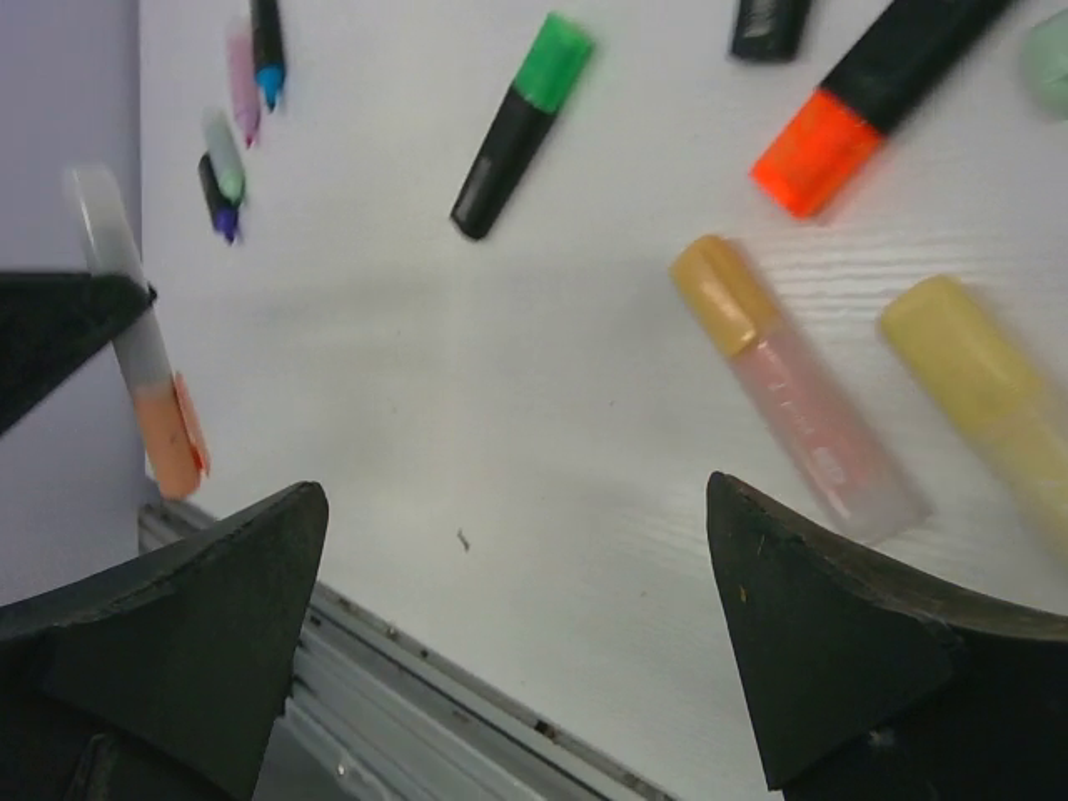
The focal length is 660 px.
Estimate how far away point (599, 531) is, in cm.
28.5
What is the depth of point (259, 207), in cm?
52.6
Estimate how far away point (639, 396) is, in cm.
26.7
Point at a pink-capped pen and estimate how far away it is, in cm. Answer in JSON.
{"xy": [239, 32], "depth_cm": 53.7}
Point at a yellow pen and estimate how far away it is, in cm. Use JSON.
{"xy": [977, 374], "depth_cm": 17.0}
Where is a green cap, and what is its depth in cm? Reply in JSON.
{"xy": [561, 49], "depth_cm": 27.3}
